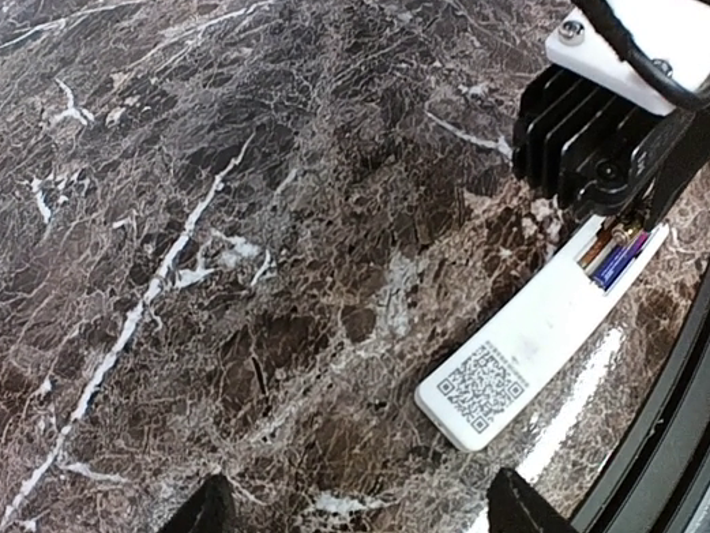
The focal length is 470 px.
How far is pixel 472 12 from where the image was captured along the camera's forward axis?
0.946 ft

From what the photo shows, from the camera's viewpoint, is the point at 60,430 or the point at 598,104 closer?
the point at 598,104

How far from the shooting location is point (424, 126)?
247 millimetres

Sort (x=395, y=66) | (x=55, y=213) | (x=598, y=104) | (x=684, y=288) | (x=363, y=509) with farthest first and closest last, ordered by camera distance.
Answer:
(x=395, y=66) → (x=55, y=213) → (x=684, y=288) → (x=363, y=509) → (x=598, y=104)

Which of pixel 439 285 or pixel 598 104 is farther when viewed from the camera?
pixel 439 285

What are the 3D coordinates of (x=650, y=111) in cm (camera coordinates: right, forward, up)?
(6.6, 8.6, 3.4)

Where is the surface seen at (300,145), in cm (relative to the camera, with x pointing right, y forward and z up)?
(-2.9, 24.3, 6.5)

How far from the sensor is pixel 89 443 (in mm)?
183

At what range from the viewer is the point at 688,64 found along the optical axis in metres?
0.081

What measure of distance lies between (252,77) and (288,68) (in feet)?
0.073

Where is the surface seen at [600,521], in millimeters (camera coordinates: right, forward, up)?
(107, 165, -113)

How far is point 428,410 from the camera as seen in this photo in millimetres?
172

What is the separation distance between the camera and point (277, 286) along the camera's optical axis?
0.696ft

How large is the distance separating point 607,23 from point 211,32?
0.277 metres

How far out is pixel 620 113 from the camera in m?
0.091

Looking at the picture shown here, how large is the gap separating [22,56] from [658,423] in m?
0.503

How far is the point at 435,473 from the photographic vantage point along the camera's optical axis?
0.178m

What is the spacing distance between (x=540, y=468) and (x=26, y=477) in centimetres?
24.0

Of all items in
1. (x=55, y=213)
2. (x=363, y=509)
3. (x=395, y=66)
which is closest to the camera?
(x=363, y=509)

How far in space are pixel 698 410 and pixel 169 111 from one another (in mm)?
335

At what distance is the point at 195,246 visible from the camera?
0.726ft

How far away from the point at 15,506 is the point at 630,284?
0.313 meters

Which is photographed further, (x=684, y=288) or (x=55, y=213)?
(x=55, y=213)
